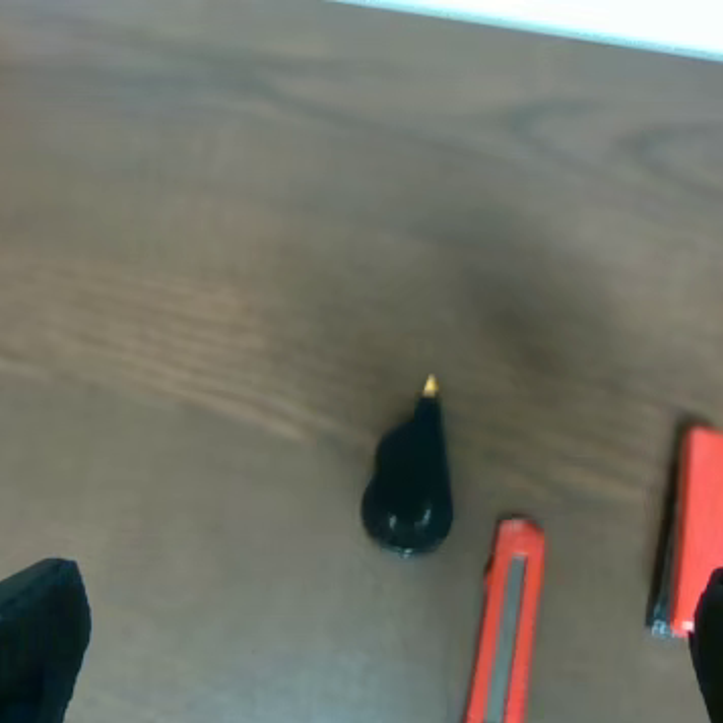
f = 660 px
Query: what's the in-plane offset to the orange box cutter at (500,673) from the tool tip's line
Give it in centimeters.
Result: right by 5, then down by 19
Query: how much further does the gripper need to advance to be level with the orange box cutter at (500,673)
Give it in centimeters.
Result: 14
